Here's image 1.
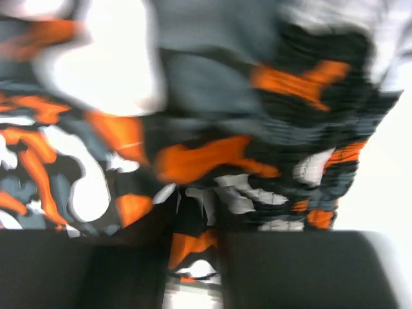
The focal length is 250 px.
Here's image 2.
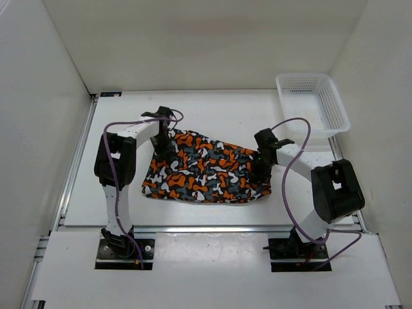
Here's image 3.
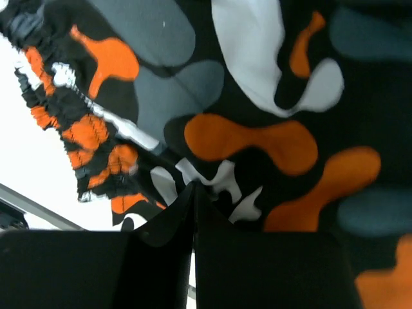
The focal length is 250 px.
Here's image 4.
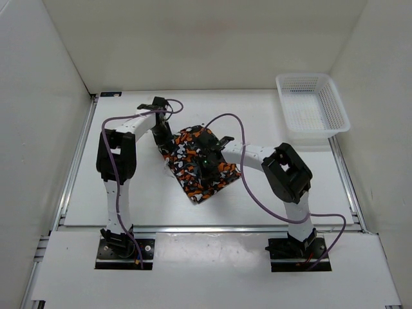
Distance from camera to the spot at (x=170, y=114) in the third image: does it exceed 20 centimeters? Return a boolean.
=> false
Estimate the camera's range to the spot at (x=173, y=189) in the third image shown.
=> approximately 15.2 centimeters
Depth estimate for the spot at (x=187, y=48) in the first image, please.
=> approximately 8.3 centimeters
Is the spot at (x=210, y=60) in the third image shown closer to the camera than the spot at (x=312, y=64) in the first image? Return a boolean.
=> false
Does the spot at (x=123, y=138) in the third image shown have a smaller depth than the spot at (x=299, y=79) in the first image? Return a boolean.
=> false
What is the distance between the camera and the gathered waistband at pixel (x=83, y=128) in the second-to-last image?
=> approximately 15.1 centimeters
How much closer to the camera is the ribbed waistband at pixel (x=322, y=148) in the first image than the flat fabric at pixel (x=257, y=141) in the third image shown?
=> 2.6 centimeters
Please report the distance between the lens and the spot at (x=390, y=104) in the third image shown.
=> approximately 9.2 centimeters
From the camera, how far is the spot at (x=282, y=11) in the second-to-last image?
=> approximately 9.0 centimeters
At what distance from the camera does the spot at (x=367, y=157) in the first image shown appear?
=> approximately 12.7 centimeters
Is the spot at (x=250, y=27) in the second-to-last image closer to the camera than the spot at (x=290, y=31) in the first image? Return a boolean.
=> false
